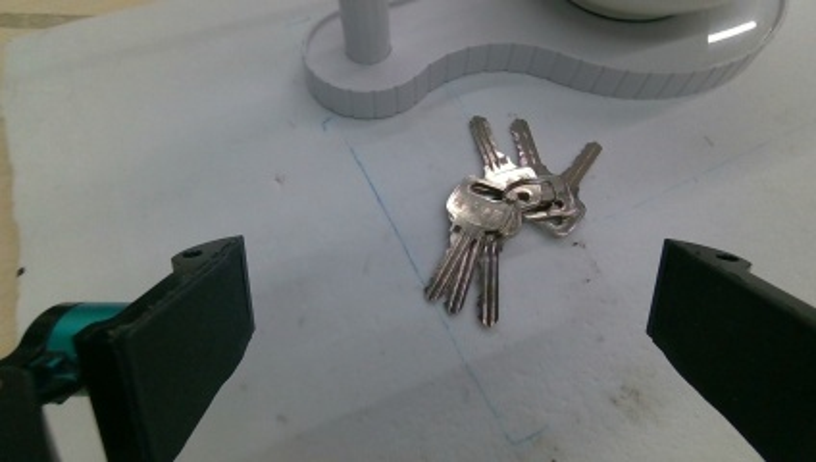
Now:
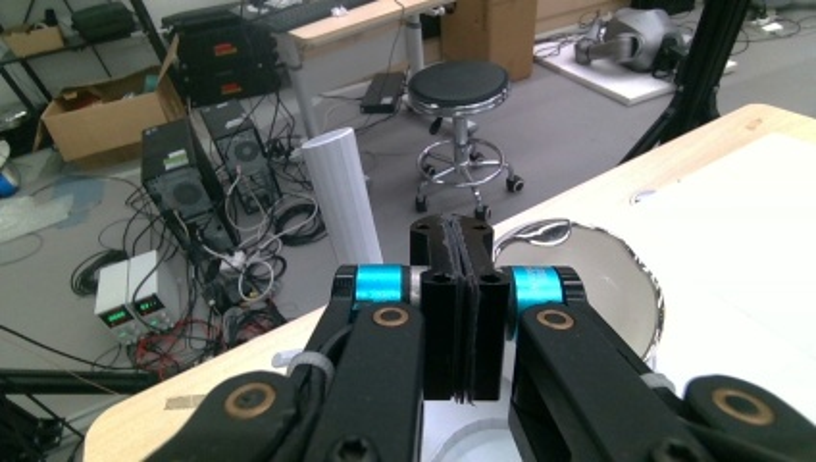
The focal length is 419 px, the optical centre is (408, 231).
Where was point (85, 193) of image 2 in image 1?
out of view
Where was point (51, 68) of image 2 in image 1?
out of view
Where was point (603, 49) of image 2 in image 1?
out of view
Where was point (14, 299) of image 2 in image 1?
out of view
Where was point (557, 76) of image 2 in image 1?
out of view
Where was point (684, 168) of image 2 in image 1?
out of view
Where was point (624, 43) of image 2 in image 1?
out of view
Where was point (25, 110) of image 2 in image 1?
out of view
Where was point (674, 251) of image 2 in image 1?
out of view
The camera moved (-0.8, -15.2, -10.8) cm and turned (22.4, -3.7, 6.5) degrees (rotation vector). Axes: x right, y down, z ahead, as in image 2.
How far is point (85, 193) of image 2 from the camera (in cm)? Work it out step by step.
Match in image 1: out of view, so can't triangulate
Estimated depth: about 194.2 cm
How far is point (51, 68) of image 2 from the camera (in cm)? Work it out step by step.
Match in image 1: out of view, so can't triangulate
Estimated depth: about 226.1 cm
